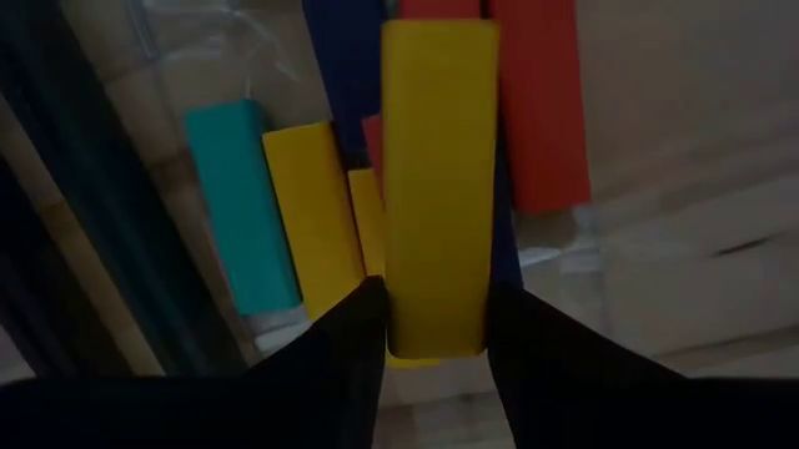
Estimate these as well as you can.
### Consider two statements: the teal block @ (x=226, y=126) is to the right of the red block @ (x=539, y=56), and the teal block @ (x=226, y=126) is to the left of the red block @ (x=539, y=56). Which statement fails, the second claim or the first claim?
the first claim

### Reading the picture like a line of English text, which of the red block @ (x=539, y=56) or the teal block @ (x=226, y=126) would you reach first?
the teal block

